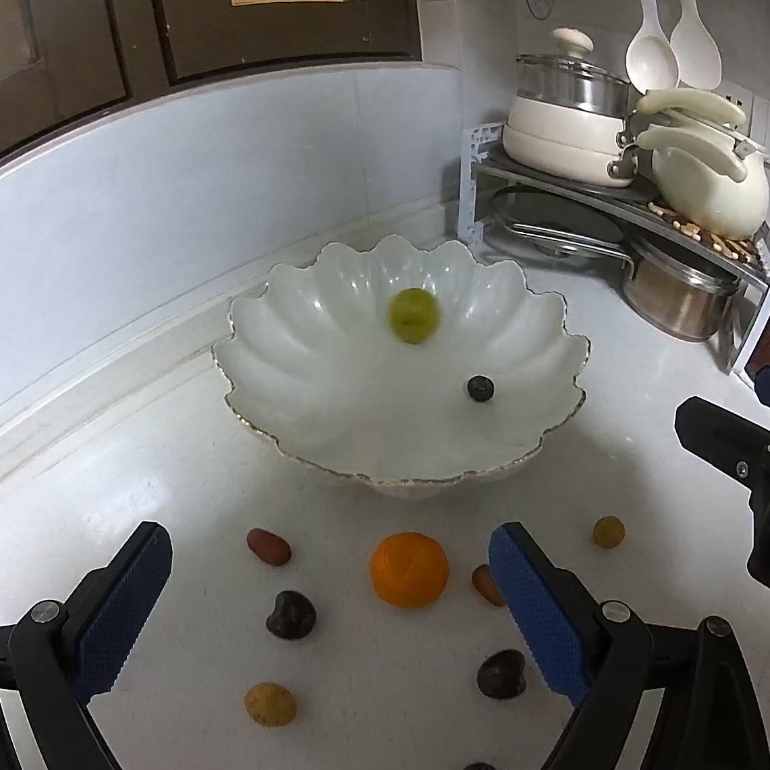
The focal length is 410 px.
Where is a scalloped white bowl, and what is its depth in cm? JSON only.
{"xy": [377, 410], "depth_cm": 32.4}
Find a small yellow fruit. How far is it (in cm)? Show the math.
Pixel: (415, 310)
Edges: (414, 288), (414, 343)
Size in the image = 343 − 288 = 55 px
Actual size ≈ 5.0 cm
Depth = focal length × actual size ÷ size in the image = 410 × 5.0 ÷ 55 = 37.3 cm
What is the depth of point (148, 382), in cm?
38.7
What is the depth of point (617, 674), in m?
0.047
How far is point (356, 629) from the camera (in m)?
0.218
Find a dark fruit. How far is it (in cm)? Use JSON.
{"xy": [291, 620], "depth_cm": 20.7}
